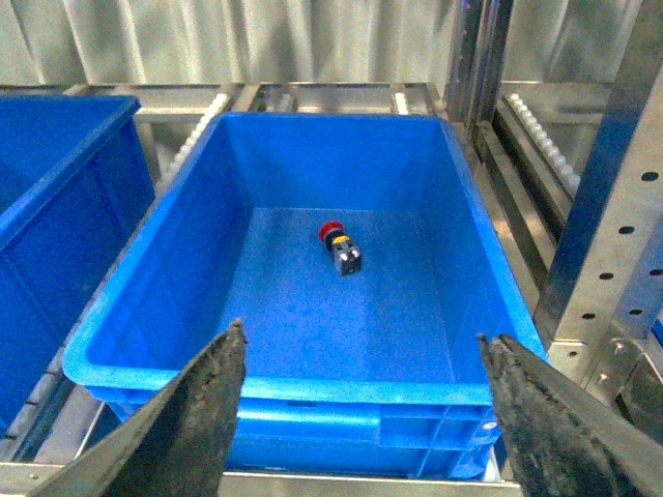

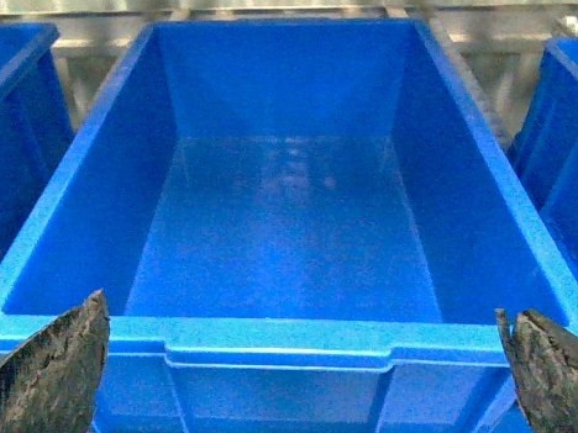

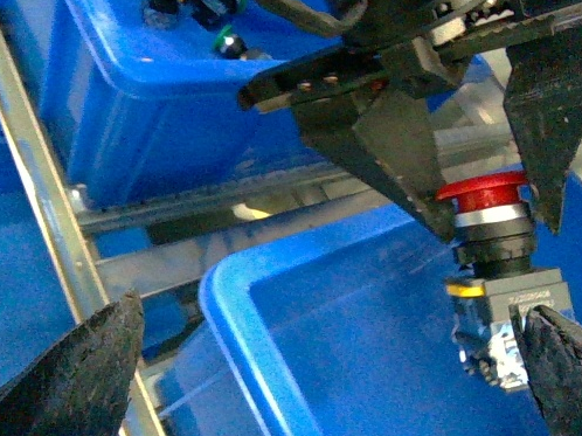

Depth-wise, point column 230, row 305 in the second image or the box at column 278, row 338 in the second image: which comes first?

The box at column 278, row 338 in the second image

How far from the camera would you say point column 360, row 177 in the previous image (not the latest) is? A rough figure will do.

About 67 centimeters

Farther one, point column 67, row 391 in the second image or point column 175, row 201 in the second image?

Point column 175, row 201 in the second image

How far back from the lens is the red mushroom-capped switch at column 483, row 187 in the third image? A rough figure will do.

About 18 centimeters

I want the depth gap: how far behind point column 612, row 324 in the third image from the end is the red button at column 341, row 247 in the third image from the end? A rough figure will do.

About 18 centimeters

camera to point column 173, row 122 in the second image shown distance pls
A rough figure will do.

About 71 centimeters

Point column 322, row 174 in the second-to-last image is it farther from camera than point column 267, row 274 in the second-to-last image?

Yep

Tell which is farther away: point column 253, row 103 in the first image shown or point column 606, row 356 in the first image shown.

Point column 253, row 103 in the first image shown

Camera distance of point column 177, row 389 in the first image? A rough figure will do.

About 8 centimeters

